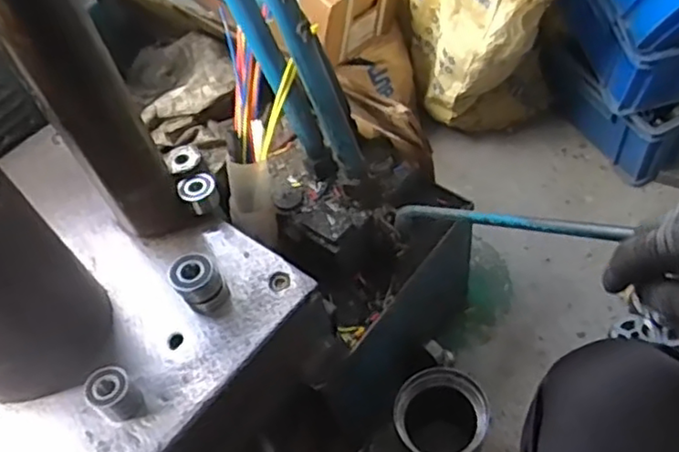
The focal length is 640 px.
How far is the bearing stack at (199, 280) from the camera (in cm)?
57.8
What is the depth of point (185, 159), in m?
0.638
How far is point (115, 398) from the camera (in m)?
0.504
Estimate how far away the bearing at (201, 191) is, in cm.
63.5
